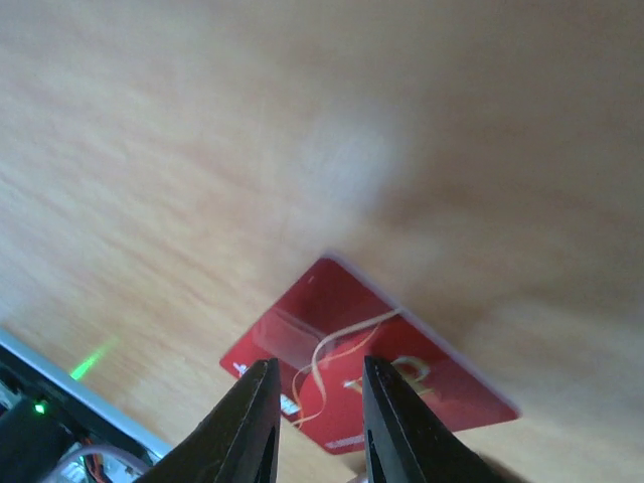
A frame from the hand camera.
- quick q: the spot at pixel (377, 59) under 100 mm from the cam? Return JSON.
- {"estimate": true}
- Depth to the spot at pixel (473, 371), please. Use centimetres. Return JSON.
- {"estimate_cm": 7.9}
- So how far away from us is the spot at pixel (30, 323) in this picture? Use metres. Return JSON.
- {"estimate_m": 0.252}
